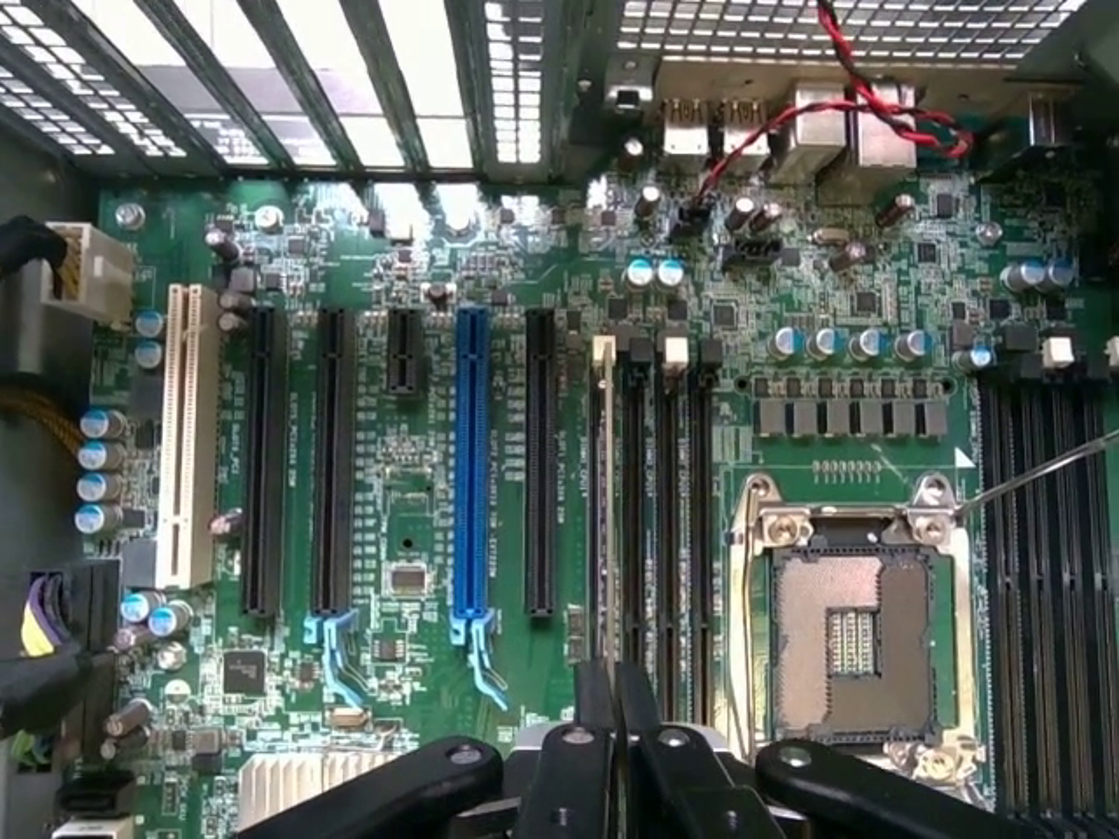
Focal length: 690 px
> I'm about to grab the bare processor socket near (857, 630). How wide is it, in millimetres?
48 mm.
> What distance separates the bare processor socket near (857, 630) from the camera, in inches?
8.3 in.
